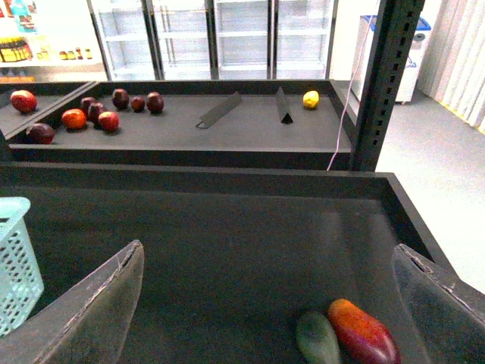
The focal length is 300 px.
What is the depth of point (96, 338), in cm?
7.3
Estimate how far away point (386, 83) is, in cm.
65.0
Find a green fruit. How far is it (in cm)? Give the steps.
Position in the image: (315, 334)
Edges: (298, 344), (335, 335)
Size in the image = sqrt((335 - 298)^2 + (344 - 335)^2) = 38 px
Physical size ≈ 5.5 cm
Distance from the camera = focal length * physical size / size in the image = 300 * 5.5 / 38 = 43.4 cm
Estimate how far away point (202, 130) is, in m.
1.165
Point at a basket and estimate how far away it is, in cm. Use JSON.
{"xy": [20, 280], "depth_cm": 49.8}
